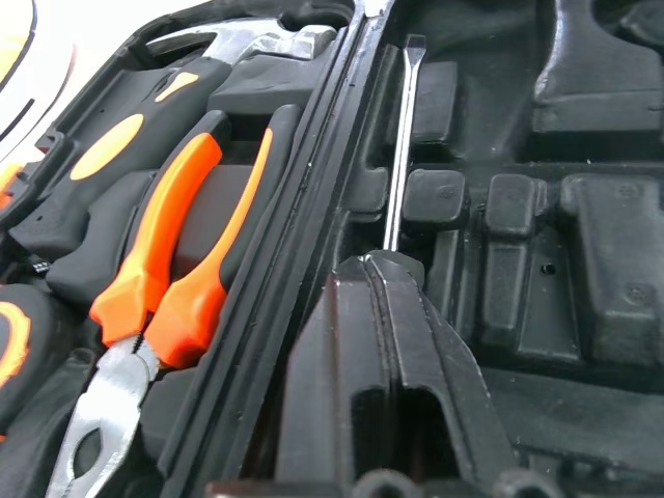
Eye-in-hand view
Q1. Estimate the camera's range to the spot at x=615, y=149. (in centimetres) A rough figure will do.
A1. About 12 cm

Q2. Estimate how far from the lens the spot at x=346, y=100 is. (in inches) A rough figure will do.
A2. About 6 in

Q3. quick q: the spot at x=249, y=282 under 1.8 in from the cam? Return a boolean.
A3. False

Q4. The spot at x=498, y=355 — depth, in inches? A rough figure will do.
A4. About 4 in

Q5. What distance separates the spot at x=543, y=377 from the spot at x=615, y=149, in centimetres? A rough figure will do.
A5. About 7 cm

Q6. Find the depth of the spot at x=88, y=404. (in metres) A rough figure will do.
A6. About 0.11 m

